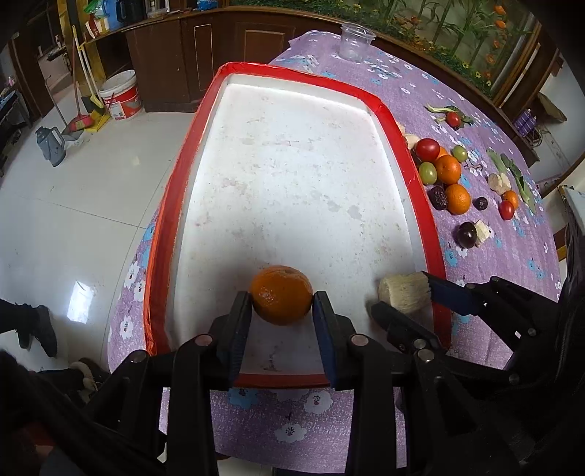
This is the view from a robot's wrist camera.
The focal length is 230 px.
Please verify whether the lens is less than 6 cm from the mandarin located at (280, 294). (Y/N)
N
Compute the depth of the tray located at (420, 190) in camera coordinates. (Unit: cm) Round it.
Around 18 cm.
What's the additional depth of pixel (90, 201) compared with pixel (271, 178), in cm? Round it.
78 cm.
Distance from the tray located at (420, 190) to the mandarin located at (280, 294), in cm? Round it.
approx 17 cm
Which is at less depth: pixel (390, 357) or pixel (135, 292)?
It's pixel (390, 357).
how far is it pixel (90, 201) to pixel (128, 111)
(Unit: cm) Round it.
Around 76 cm.
